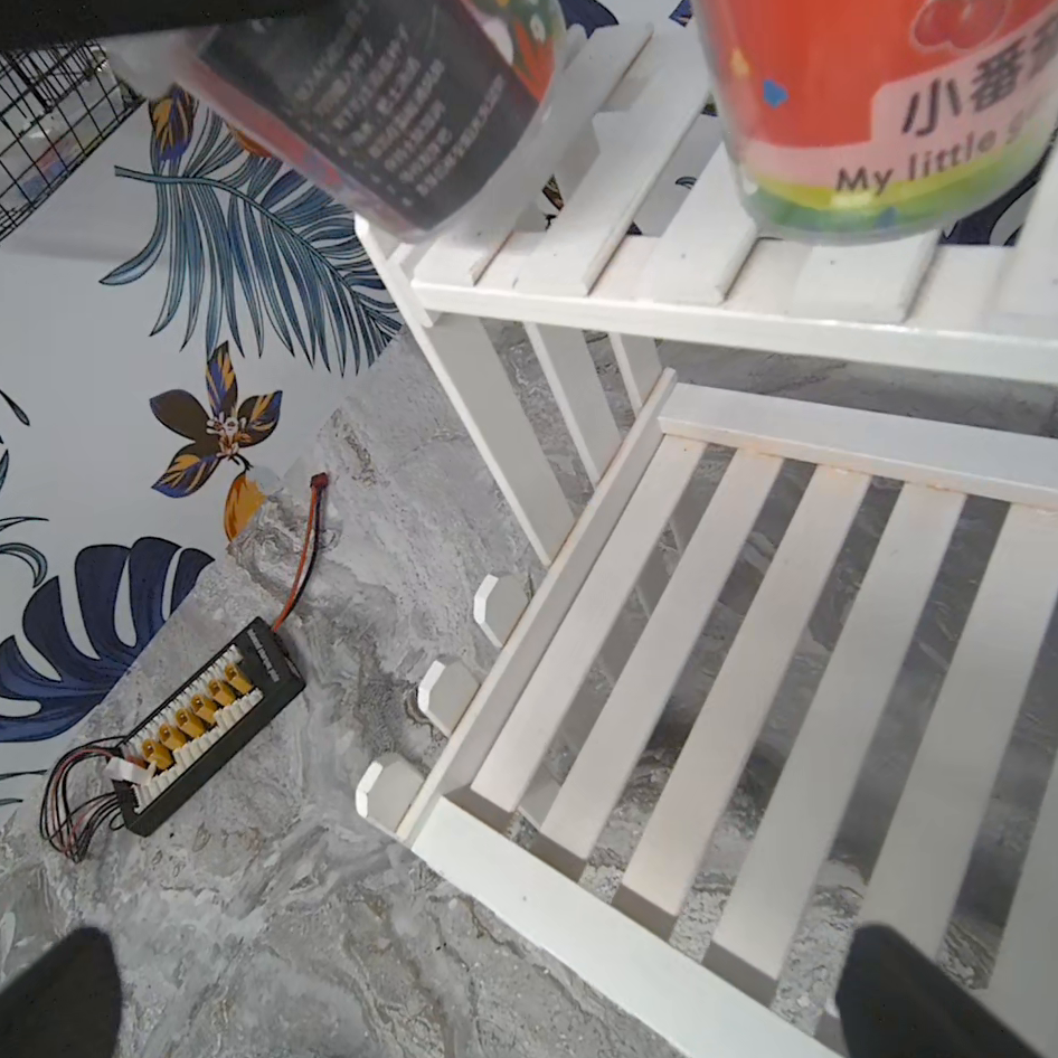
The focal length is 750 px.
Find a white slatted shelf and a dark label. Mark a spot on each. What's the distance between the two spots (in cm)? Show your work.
White slatted shelf: at (903, 704), depth ≈ 24.5 cm
Dark label: at (377, 87), depth ≈ 12.9 cm
Offset in the image plane ≈ 19.7 cm
Depth offset = 24.5 − 12.9 = 11.6 cm
Distance = √(offset in the image plane² + depth offset²) = √(19.7² + 11.6²) = 22.9 cm
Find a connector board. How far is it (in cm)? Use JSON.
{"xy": [204, 728], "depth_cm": 50.2}
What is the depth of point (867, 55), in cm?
11.0
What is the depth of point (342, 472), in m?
0.62
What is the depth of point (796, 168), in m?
0.13
